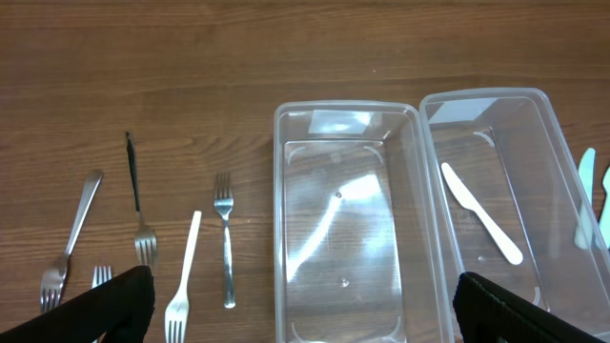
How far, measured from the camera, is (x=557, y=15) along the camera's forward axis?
60.0 cm

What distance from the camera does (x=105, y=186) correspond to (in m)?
0.43

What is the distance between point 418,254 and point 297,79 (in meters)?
0.33

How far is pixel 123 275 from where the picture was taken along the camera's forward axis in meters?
0.08

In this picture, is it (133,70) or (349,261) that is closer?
(349,261)

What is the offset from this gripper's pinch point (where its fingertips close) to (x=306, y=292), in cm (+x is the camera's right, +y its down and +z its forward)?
(0.1, 12.6, 31.8)

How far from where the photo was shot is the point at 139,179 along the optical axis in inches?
17.24

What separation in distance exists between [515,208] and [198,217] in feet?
1.55

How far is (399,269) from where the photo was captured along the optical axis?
0.43 m

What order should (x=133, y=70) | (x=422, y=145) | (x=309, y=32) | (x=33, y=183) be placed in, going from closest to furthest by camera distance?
(x=422, y=145) → (x=33, y=183) → (x=133, y=70) → (x=309, y=32)

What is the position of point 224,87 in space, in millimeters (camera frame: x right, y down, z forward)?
(-131, -136, 493)

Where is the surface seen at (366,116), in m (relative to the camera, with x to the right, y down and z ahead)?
(0.080, -0.074, 0.412)

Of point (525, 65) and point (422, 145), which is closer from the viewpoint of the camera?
point (422, 145)

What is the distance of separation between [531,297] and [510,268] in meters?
0.05

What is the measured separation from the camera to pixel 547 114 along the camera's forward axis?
41.3 centimetres

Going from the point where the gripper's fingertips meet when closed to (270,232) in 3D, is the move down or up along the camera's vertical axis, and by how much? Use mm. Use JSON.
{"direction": "down", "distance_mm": 51}

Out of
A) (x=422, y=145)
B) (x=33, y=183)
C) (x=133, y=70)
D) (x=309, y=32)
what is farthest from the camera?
(x=309, y=32)

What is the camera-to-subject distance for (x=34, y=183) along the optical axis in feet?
1.39

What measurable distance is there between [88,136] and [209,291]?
11.30 inches

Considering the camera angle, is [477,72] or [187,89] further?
[477,72]

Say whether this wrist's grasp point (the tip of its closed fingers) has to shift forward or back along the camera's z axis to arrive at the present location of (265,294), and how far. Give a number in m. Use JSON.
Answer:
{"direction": "forward", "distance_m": 0.313}

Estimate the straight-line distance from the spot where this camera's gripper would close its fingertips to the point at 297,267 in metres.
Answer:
0.34

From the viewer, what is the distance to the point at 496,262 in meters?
0.45

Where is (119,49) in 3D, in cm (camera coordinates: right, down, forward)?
(-30.3, -20.0, 49.7)

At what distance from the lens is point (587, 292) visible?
1.262ft

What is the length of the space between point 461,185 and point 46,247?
0.59m

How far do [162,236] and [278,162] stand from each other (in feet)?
0.64
